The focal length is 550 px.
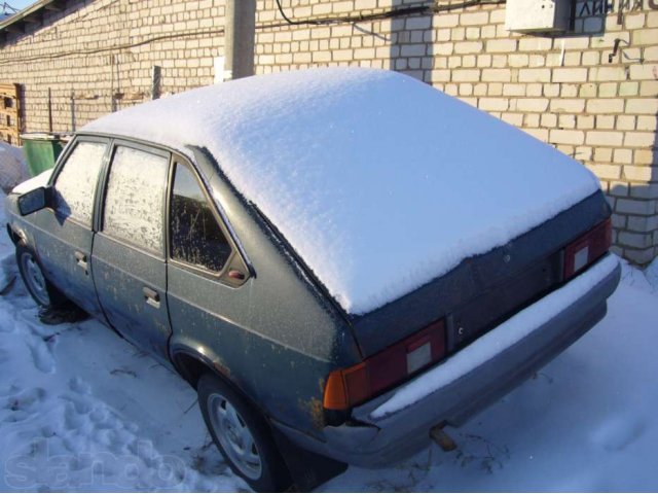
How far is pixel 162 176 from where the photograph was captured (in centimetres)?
255

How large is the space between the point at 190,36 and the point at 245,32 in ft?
10.9

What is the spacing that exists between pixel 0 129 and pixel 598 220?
59.7ft

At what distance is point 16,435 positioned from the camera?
2.79m

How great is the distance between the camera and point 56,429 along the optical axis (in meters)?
2.85

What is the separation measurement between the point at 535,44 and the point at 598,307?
320 cm

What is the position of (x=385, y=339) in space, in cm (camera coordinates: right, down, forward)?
(18, 30, 181)

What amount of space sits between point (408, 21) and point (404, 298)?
4.81 metres

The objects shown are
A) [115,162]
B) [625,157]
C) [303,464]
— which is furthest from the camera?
[625,157]

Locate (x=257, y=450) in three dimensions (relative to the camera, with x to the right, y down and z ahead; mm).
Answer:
(-290, 825, 2236)

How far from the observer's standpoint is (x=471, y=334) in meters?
2.07

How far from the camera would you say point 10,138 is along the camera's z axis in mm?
16031

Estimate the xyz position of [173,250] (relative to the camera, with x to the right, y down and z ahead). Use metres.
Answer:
(-0.70, 0.02, 2.46)

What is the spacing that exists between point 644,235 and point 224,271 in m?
3.69

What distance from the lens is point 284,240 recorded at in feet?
6.47

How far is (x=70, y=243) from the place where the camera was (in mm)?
3279

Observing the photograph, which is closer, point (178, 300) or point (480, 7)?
point (178, 300)

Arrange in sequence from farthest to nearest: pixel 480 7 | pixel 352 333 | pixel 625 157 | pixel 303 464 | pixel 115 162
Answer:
pixel 480 7
pixel 625 157
pixel 115 162
pixel 303 464
pixel 352 333

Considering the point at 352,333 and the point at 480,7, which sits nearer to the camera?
the point at 352,333

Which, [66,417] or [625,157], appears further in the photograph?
[625,157]

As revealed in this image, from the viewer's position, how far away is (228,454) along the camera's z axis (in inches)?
98.1

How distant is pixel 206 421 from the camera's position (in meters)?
2.54

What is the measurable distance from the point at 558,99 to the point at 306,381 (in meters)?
4.04
